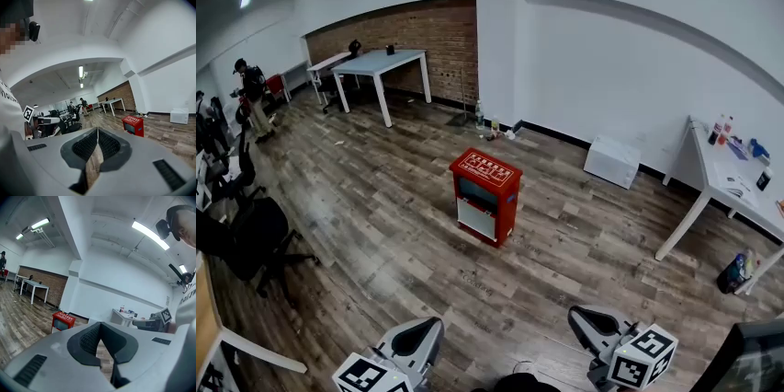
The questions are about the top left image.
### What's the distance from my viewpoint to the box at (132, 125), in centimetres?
73.1 centimetres.

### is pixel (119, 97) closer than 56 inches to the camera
No.

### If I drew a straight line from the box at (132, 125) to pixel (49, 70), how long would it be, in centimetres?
220.8 centimetres.

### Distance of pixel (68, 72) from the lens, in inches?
137.9 inches.

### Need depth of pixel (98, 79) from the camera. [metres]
4.975 metres.

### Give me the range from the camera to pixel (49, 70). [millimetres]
1216 millimetres.

